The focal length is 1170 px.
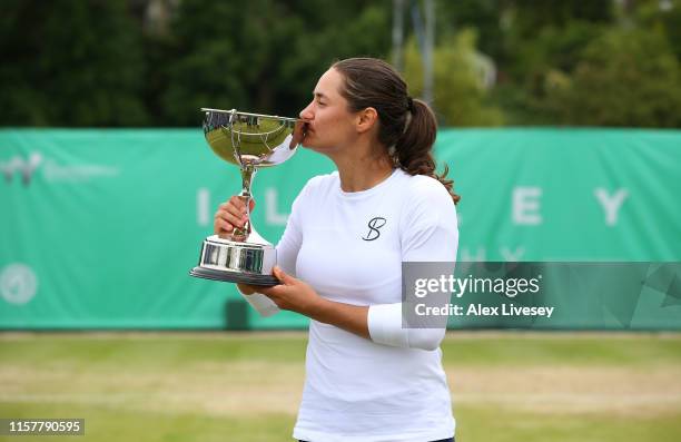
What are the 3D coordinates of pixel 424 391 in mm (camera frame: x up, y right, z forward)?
(-444, 219, 3041)

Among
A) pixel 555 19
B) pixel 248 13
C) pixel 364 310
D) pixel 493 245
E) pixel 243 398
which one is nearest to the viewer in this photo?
pixel 364 310

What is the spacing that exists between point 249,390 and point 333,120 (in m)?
5.86

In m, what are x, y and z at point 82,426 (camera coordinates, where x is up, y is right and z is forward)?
(-1.28, -1.60, 7.27)

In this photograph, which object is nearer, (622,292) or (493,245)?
(622,292)

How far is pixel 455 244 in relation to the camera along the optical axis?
3.02 meters

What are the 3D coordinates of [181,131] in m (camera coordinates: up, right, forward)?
(0.87, -1.55, 11.38)

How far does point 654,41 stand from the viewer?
4012cm

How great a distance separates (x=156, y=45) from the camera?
150ft

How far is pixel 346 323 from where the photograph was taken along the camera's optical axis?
297 centimetres

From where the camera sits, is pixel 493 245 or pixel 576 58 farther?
pixel 576 58

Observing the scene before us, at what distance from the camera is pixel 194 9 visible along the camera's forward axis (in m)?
44.6

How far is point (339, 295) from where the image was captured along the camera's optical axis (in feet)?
10.0

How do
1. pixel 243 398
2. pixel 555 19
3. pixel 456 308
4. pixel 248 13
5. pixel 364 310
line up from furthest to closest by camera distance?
pixel 555 19 > pixel 248 13 > pixel 243 398 > pixel 456 308 > pixel 364 310

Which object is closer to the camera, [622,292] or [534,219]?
[622,292]

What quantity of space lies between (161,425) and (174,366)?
94.3 inches

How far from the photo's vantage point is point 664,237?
11.3 meters

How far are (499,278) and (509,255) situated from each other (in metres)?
7.83

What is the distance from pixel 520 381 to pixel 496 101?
43270mm

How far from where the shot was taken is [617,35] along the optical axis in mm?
41531

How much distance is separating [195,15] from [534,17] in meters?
18.5

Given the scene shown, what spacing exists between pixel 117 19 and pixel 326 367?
39715 mm

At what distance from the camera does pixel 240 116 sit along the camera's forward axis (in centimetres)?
327
